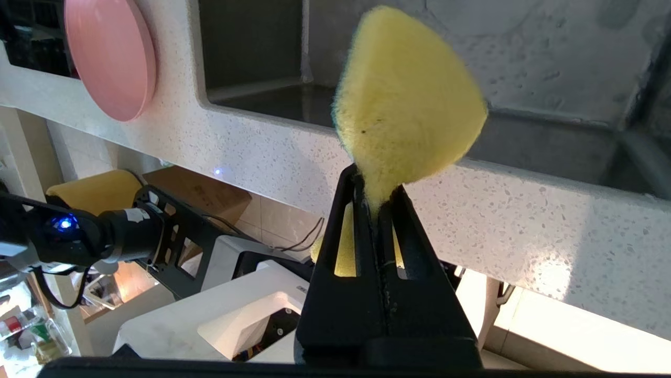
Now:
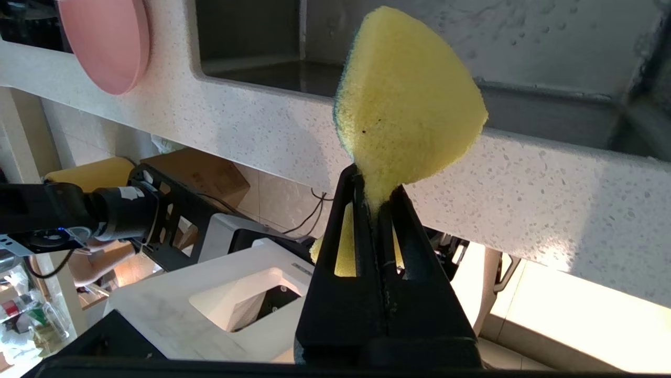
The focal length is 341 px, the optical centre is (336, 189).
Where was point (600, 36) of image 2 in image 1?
[596, 65]
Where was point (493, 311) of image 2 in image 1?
[496, 323]
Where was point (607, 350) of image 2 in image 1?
[612, 363]
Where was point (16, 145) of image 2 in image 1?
[21, 164]
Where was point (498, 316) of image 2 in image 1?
[501, 328]
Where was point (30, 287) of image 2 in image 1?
[33, 303]
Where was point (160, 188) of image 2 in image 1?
[165, 209]
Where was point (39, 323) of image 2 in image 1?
[41, 339]
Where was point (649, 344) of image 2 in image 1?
[654, 356]
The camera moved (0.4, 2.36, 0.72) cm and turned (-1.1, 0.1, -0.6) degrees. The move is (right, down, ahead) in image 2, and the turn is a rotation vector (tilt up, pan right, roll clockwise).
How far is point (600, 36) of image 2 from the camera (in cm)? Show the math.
Same point in image 1: (596, 65)
Lens distortion: small
Without the rotation = (596, 65) rotated by (1.1, -0.1, 0.6) degrees = (598, 60)
Disparity in y = 60 - 36 = 24 px
Pixels from centre = 60 - 189 = -129 px
Depth = (focal length · move down - pixels from centre · move ahead) / disparity = (341 · 2.36 - (-129) · 0.72) / 24 = (804.76 - (-92.88)) / 24 = 897.64 / 24 = 37.4 cm
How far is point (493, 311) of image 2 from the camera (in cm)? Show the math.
Same point in image 1: (496, 323)
Lens distortion: small
Without the rotation = (496, 323) rotated by (1.1, -0.1, 0.6) degrees = (493, 317)
Disparity in y = 317 - 311 = 6 px, too small to triangulate
Depth ≈ 125.1 cm
